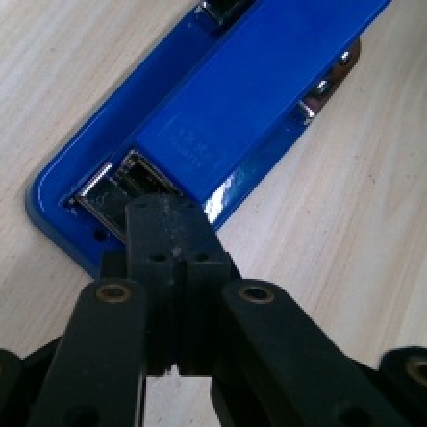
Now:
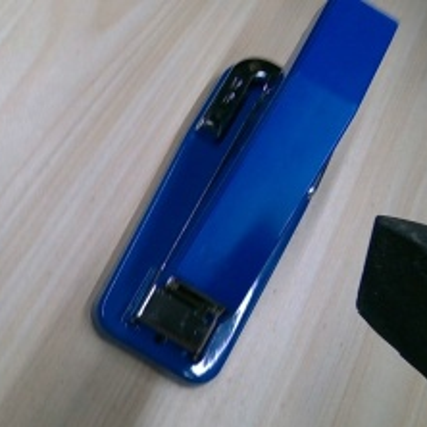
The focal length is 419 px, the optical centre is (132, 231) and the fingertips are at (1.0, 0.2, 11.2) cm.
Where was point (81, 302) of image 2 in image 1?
[20, 182]
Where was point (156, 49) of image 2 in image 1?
out of view
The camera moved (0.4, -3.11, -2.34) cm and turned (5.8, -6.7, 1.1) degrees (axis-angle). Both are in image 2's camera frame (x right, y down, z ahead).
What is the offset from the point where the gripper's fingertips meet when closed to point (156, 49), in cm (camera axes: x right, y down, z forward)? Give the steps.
Same point in image 1: out of view, so can't triangulate
Estimated depth ≈ 18.7 cm
Right of the camera = (x - centre x) * depth / focal length = (156 - 132) * 18.7 / 419 = 1.1 cm
Down from the camera = (y - centre y) * depth / focal length = (49 - 231) * 18.7 / 419 = -8.1 cm
Offset = (right, down, depth) - fingertips = (1.1, -8.1, 18.7) - (1.0, 0.2, 11.2) = (0.1, -8.3, 7.5) cm
Would closing now pinch that exact spot? no
